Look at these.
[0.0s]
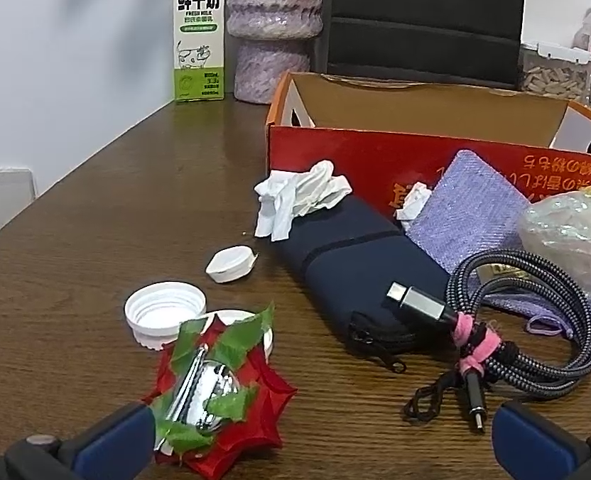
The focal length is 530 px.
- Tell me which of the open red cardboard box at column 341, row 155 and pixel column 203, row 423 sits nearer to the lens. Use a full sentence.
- From the camera's viewpoint, the closer of the open red cardboard box at column 341, row 155 and pixel column 203, row 423 is pixel column 203, row 423.
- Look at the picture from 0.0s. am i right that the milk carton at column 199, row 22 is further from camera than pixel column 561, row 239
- Yes
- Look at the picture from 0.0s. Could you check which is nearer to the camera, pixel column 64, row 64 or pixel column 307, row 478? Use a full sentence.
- When pixel column 64, row 64 and pixel column 307, row 478 are compared by distance to the camera, the closer is pixel column 307, row 478.
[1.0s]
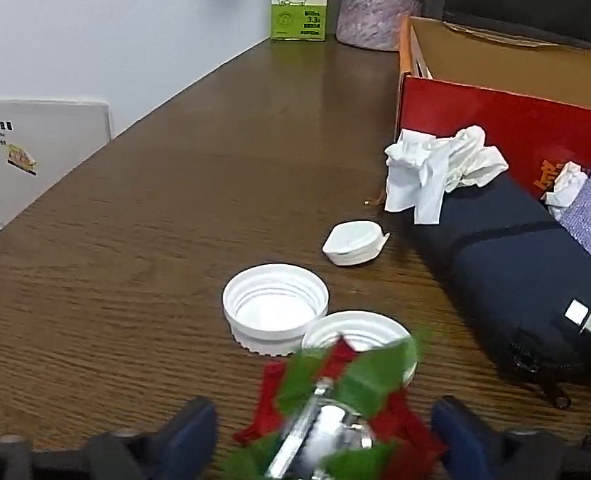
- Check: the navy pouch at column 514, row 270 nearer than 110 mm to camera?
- No
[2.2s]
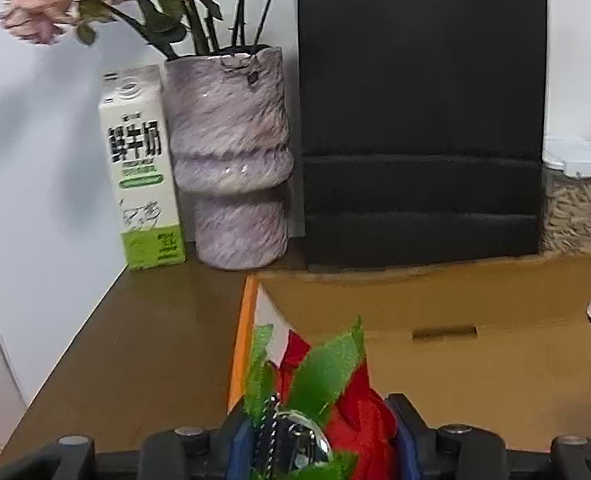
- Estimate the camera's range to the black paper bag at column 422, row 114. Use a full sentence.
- The black paper bag at column 422, row 114 sits 525 mm from the camera.
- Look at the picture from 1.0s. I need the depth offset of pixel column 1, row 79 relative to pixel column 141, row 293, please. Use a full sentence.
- With pixel column 141, row 293 set to zero depth, pixel column 1, row 79 sits at 744 mm.
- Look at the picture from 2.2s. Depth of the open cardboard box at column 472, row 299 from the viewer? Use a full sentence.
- The camera is separated from the open cardboard box at column 472, row 299 by 444 mm.
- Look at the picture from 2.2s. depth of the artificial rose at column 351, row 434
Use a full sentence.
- The distance between the lens and the artificial rose at column 351, row 434 is 137 mm.
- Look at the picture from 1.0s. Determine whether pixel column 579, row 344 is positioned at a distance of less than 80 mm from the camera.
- No
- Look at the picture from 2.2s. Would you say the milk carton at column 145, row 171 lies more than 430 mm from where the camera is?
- Yes
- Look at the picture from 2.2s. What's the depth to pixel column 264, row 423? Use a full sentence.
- The range from the camera to pixel column 264, row 423 is 135 mm.
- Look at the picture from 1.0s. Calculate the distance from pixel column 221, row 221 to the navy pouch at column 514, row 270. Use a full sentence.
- The distance separating pixel column 221, row 221 and the navy pouch at column 514, row 270 is roughly 156 mm.
